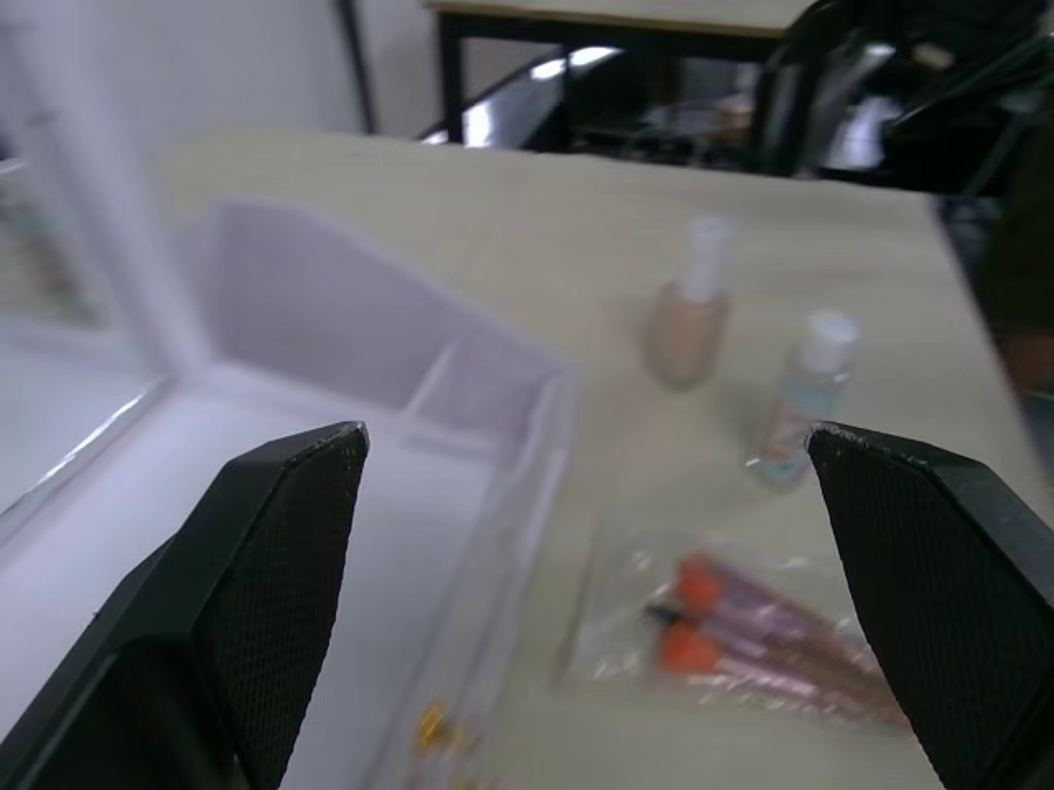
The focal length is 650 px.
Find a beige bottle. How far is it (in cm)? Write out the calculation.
Location: (685, 333)
Edge pixels: (660, 293), (729, 310)
Size in pixels = √((729 - 660)² + (310 - 293)²) = 71 px
Real size ≈ 4.2 cm
Distance = focal length · real size / size in pixels = 650 · 4.2 / 71 = 38.5 cm
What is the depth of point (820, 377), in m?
0.306
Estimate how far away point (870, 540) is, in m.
0.084
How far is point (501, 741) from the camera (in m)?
0.254
